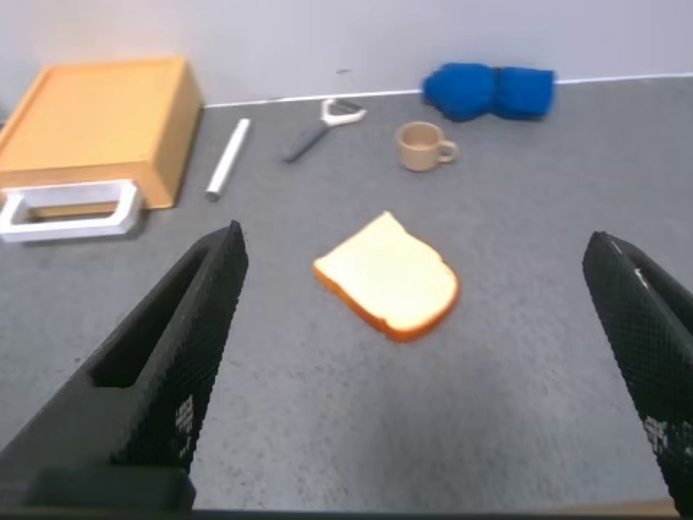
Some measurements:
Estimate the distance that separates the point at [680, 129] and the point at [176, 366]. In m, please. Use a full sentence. The actual distance between the point at [680, 129] and the point at [176, 366] is close to 0.710 m.
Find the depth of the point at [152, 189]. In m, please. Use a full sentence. In this image, the depth of the point at [152, 189] is roughly 0.553 m.
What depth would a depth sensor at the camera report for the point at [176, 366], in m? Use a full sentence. From where the picture was taken, the point at [176, 366] is about 0.082 m away.
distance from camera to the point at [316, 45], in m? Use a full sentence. The point at [316, 45] has a depth from the camera of 0.629 m.
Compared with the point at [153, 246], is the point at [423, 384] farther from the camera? no
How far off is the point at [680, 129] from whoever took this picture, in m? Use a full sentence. Seen from the camera, the point at [680, 129] lies at a depth of 0.582 m.
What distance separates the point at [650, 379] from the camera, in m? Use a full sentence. The point at [650, 379] sits 0.090 m from the camera.
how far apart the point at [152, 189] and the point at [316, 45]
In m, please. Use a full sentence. As the crow flies, the point at [152, 189] to the point at [316, 45] is 0.285 m.
